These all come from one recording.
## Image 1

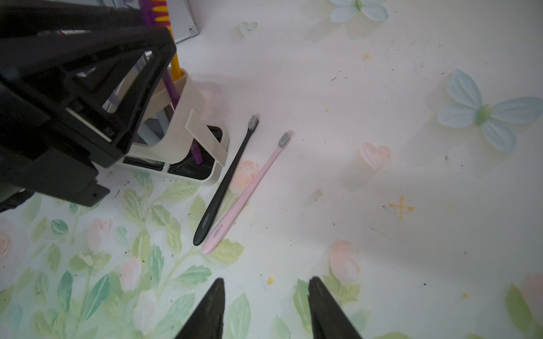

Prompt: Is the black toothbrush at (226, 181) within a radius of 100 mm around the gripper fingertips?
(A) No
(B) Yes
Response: A

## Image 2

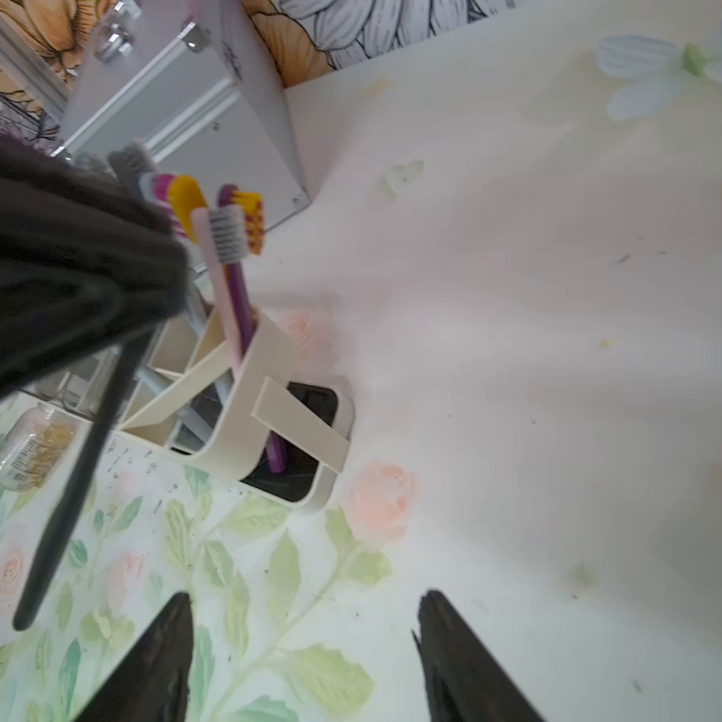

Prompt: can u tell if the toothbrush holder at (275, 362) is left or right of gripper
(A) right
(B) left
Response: B

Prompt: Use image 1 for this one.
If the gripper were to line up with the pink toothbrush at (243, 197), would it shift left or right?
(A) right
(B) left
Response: B

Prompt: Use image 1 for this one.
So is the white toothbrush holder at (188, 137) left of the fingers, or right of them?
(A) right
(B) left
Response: B

